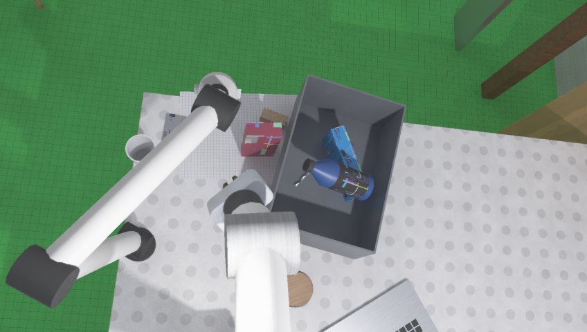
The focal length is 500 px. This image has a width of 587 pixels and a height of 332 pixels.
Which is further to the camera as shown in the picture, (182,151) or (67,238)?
(182,151)

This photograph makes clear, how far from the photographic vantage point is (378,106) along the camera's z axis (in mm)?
1293

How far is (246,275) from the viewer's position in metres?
0.683

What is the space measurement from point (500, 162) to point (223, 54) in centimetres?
139.6

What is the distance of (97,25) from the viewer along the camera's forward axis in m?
2.290

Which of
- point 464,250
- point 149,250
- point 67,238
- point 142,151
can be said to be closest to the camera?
point 67,238

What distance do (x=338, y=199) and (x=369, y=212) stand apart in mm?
96

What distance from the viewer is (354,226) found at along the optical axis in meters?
1.327

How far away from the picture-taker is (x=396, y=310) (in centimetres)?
128.2

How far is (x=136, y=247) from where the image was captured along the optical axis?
3.516ft

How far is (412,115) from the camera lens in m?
2.448

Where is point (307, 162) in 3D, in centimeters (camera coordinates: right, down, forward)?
(3.2, -0.9, 113.8)

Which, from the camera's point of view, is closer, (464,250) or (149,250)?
(149,250)

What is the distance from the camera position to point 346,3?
2.545 m

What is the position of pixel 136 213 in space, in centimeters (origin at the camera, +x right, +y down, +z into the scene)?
(-39.0, 11.7, 124.5)

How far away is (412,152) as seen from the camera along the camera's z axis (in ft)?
4.643

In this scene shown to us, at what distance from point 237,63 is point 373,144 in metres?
1.161

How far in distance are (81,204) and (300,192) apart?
1177mm

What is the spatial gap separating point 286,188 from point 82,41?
145.9cm

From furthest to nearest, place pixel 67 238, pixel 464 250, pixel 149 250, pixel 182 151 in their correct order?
1. pixel 464 250
2. pixel 149 250
3. pixel 182 151
4. pixel 67 238

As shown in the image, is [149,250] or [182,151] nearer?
[182,151]

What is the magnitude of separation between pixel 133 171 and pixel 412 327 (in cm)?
85.0

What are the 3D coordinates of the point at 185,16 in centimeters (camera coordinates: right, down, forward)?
(-51.2, -70.8, 237.7)
